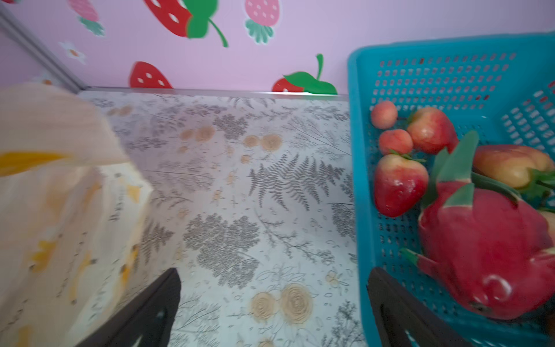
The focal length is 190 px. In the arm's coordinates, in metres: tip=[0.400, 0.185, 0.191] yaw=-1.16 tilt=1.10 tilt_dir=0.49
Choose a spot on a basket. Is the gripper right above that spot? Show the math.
Basket: at (486, 78)
Where the gripper would land: (295, 302)
Gap right in the picture ≈ 0.300 m
Gap up in the picture ≈ 0.245 m
Picture right, in the arm's axes = (cos(yaw), sin(yaw)) = (cos(-1.16), sin(-1.16)) = (0.399, -0.917)
Picture up, in the arm's axes = (-sin(yaw), cos(yaw)) = (0.917, 0.399)
Move = gap right × picture right + gap up × picture up = 0.300 × (0.399, -0.917) + 0.245 × (0.917, 0.399) = (0.344, -0.177) m
Target = tip + move = (0.400, 0.185) + (0.344, -0.177) = (0.744, 0.008) m
Length of the move = √(0.344² + (-0.177)²) = 0.387 m
Lined up (within 0.02 m)? 0.387 ≥ 0.02, so no
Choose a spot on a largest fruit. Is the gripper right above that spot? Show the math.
Largest fruit: at (488, 248)
Where the gripper would land: (295, 302)
Gap right in the picture ≈ 0.163 m
Gap up in the picture ≈ 0.026 m
Picture right, in the arm's axes = (cos(yaw), sin(yaw)) = (cos(-1.16), sin(-1.16)) = (0.399, -0.917)
Picture up, in the arm's axes = (-sin(yaw), cos(yaw)) = (0.917, 0.399)
Move = gap right × picture right + gap up × picture up = 0.163 × (0.399, -0.917) + 0.026 × (0.917, 0.399) = (0.089, -0.139) m
Target = tip + move = (0.400, 0.185) + (0.089, -0.139) = (0.489, 0.046) m
Length of the move = √(0.089² + (-0.139)²) = 0.165 m
Lined up (within 0.02 m)? 0.165 ≥ 0.02, so no
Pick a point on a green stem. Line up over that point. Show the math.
Green stem: at (224, 41)
Where the gripper would land: (295, 302)
Gap right in the picture ≈ -0.106 m
Gap up in the picture ≈ 0.419 m
Picture right, in the arm's axes = (cos(yaw), sin(yaw)) = (cos(-1.16), sin(-1.16)) = (0.399, -0.917)
Picture up, in the arm's axes = (-sin(yaw), cos(yaw)) = (0.917, 0.399)
Move = gap right × picture right + gap up × picture up = -0.106 × (0.399, -0.917) + 0.419 × (0.917, 0.399) = (0.342, 0.264) m
Target = tip + move = (0.400, 0.185) + (0.342, 0.264) = (0.742, 0.449) m
Length of the move = √(0.342² + 0.264²) = 0.432 m
Already lined up (within 0.02 m)? 0.432 ≥ 0.02, so no
